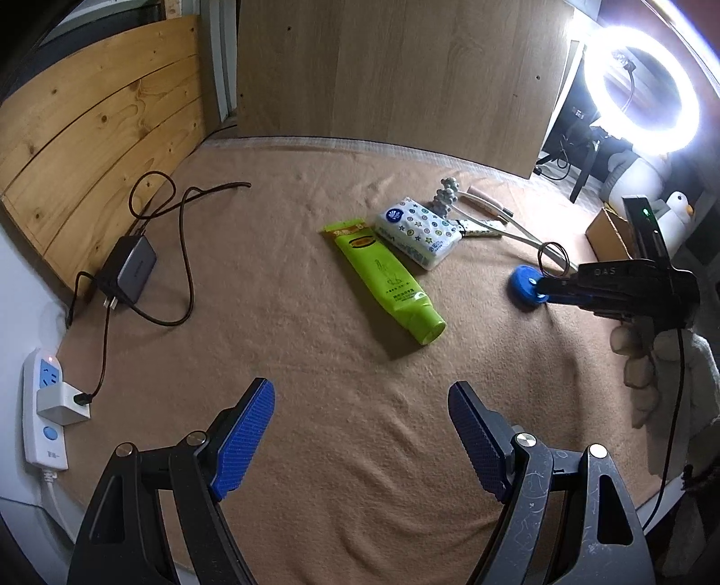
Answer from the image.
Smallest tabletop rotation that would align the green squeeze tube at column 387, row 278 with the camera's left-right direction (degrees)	59 deg
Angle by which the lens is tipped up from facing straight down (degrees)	34 deg
